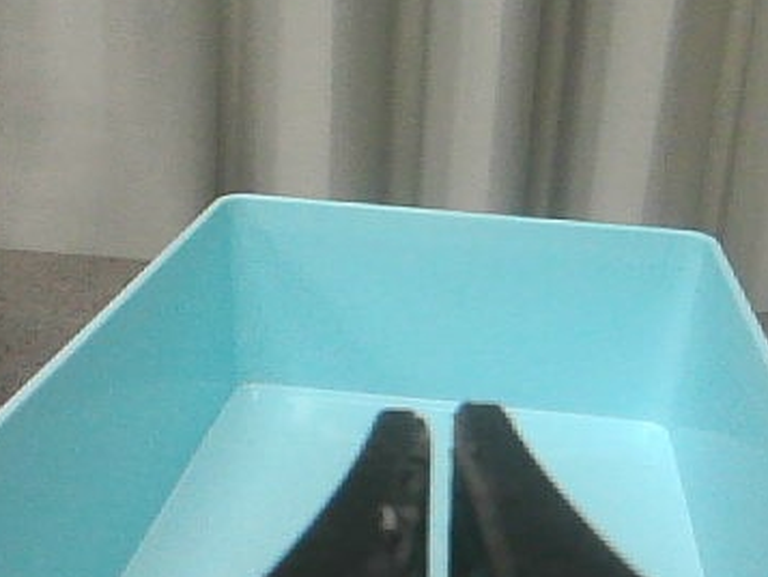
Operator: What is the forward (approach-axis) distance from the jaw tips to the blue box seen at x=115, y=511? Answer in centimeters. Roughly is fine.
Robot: ~23cm
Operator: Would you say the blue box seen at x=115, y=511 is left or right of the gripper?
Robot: left
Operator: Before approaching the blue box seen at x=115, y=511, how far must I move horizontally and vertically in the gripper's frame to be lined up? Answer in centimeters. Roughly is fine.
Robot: 11cm to the left, 16cm down
